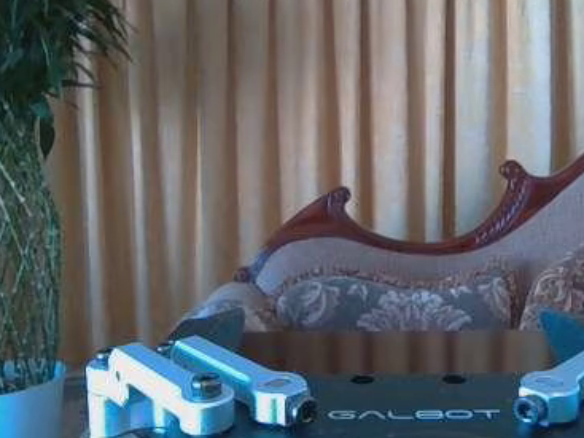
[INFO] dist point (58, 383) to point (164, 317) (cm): 65
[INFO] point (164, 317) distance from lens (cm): 270
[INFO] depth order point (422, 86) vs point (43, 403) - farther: point (422, 86)
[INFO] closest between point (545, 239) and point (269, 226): point (545, 239)
